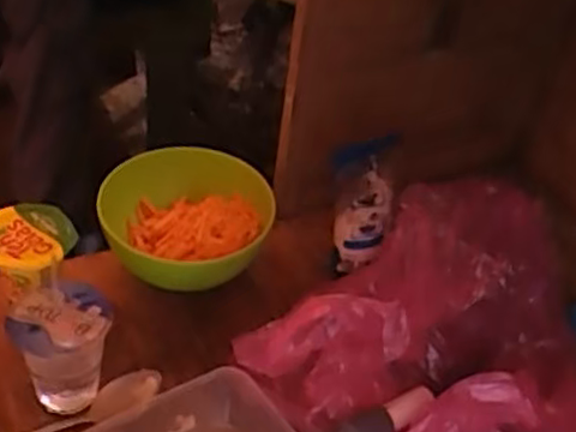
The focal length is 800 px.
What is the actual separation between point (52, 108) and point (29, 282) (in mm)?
977

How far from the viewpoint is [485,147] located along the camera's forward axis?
84.4cm

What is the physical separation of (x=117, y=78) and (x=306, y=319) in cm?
161.6

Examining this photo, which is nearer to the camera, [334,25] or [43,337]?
[43,337]

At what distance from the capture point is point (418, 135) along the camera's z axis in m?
0.83

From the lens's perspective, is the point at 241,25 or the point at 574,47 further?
the point at 241,25

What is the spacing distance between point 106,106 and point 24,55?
0.85 meters

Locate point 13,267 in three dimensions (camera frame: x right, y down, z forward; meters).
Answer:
(-0.206, 0.038, 0.598)

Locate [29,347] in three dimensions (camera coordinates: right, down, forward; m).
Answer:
(-0.175, 0.089, 0.540)

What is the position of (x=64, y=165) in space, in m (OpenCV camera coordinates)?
(-0.463, -0.105, 1.646)

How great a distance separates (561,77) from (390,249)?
28.8 cm

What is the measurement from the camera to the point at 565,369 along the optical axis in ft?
2.11

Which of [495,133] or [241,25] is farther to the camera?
[241,25]

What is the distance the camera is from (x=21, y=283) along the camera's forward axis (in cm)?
60.9

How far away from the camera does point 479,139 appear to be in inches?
33.02

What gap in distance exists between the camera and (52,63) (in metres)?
1.38

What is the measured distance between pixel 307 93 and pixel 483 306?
0.25 m

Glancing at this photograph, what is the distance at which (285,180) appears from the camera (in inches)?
31.35

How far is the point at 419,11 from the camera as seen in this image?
68.8 centimetres

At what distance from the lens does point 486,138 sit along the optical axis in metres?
0.84

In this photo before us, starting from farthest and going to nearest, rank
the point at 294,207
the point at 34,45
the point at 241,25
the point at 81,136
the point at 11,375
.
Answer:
the point at 241,25, the point at 81,136, the point at 34,45, the point at 294,207, the point at 11,375

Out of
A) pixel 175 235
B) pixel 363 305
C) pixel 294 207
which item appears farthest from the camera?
pixel 294 207

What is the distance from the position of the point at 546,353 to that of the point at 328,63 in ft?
1.01
